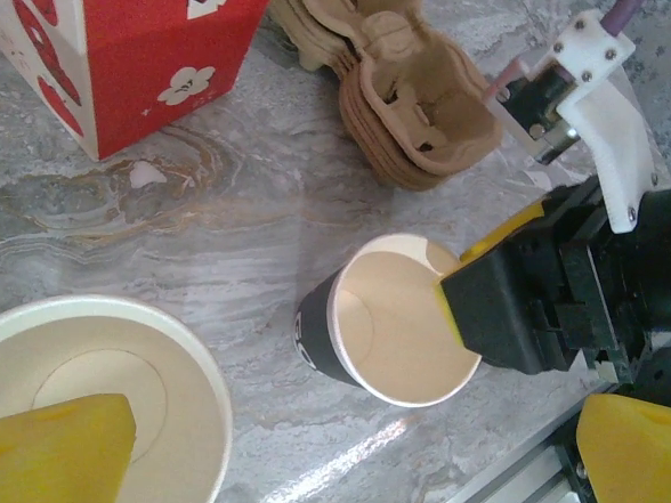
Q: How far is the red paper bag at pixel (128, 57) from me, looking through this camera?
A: 0.205 meters
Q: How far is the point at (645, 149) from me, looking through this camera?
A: 0.172 meters
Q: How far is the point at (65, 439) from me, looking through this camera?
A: 0.075 meters
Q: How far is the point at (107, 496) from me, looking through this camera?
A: 0.087 meters
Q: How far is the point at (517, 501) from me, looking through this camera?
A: 0.355 meters
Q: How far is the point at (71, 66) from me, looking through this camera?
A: 0.205 meters
